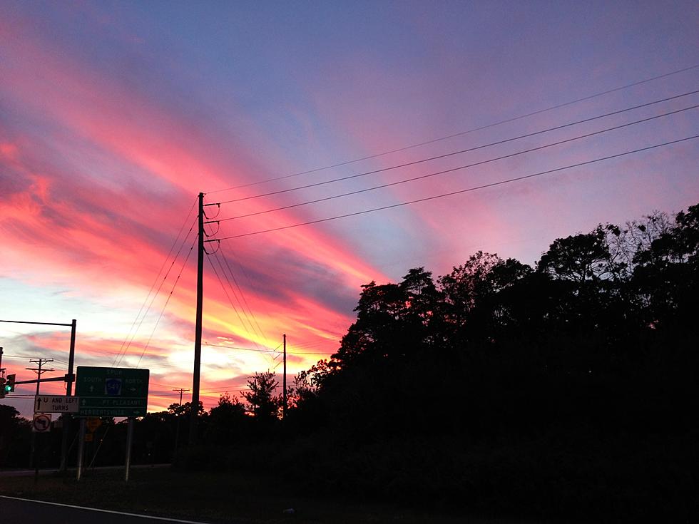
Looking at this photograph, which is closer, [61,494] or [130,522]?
[130,522]

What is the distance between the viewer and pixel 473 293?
52.2m

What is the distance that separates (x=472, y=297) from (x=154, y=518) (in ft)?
130

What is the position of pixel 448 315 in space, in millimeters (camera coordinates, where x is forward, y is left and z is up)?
(52969, -8376, -4535)

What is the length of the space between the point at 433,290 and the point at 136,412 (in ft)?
102

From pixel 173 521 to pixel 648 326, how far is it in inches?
1303

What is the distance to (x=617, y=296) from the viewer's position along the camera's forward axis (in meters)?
42.0

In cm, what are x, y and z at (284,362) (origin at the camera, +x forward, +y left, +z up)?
(6475, 676, -1042)

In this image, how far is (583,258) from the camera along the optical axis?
153ft

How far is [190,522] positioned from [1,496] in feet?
42.7

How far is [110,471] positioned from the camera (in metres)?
44.4

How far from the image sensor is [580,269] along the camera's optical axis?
46.6m

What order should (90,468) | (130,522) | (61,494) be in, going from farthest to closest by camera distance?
(90,468), (61,494), (130,522)

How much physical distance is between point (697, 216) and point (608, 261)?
650 cm

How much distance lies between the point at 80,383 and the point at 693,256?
122ft

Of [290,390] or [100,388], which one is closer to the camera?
[100,388]

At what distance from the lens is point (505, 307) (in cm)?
4669

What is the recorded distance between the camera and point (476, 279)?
52875 millimetres

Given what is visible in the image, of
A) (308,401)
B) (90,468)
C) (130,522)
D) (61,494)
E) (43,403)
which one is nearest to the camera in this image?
(130,522)

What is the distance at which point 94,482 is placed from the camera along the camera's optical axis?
28.1 metres

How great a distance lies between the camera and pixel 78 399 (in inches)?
1141

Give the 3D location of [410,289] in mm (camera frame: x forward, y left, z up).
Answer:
(56062, -5472, -2432)

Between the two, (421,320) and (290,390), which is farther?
(421,320)
